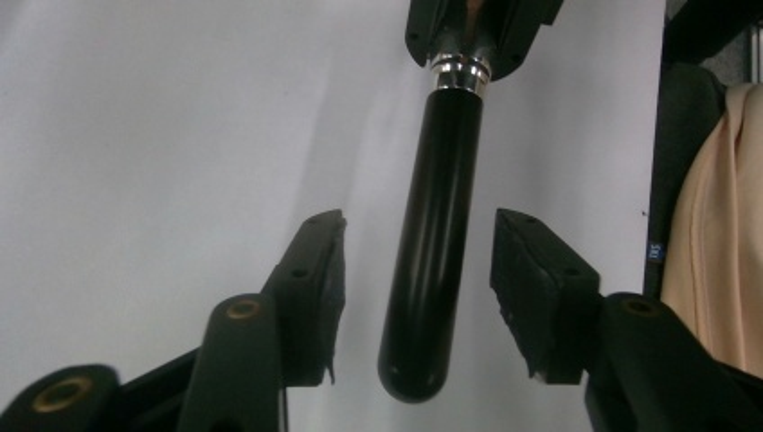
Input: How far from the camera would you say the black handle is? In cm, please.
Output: Approximately 8.7 cm
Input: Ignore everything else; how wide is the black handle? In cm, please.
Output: Approximately 1.5 cm
